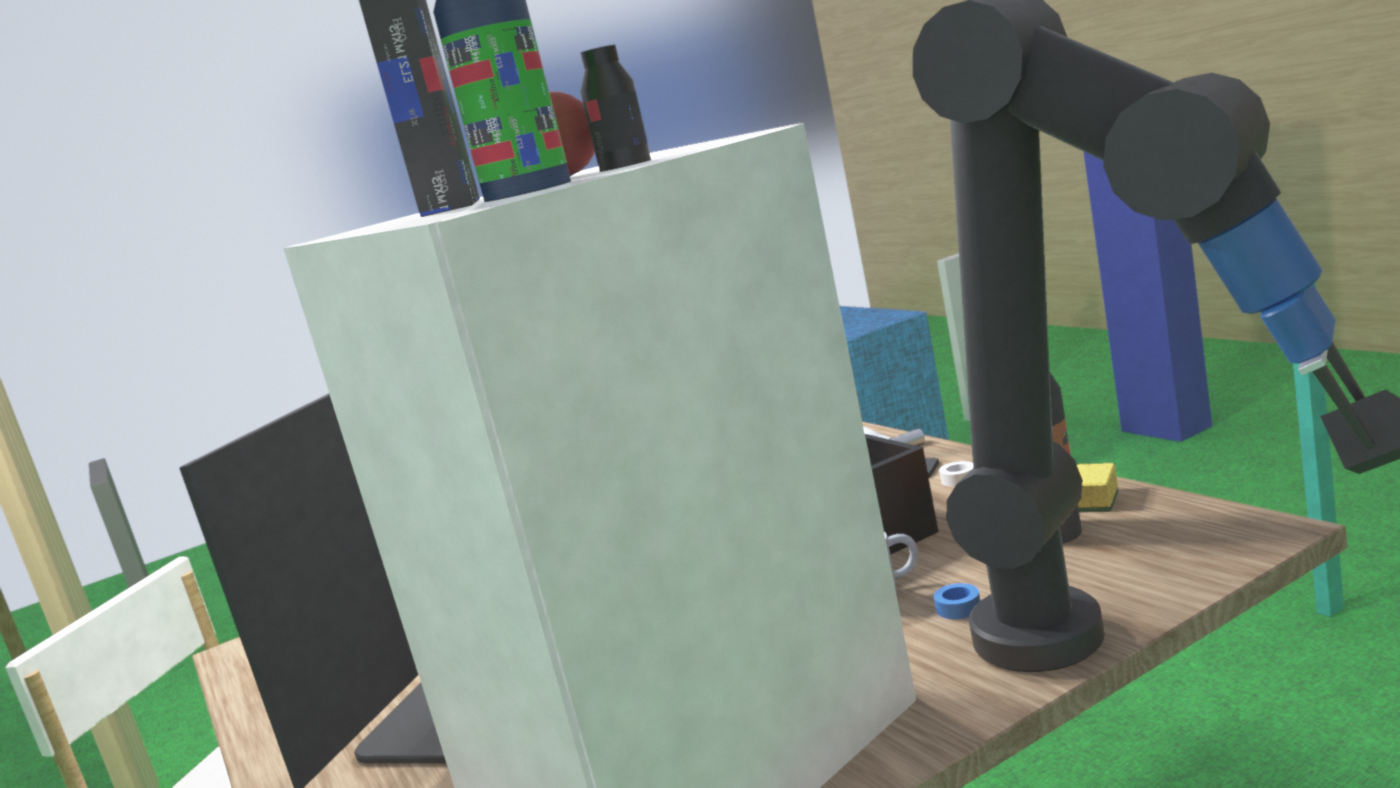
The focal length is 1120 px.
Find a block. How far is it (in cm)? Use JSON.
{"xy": [1378, 427], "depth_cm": 88.6}
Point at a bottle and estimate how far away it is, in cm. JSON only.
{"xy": [612, 110], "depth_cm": 90.9}
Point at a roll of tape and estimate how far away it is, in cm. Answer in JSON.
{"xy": [954, 472], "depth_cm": 161.6}
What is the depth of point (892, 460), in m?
1.424
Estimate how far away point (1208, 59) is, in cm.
458.2
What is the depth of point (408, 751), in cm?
120.8
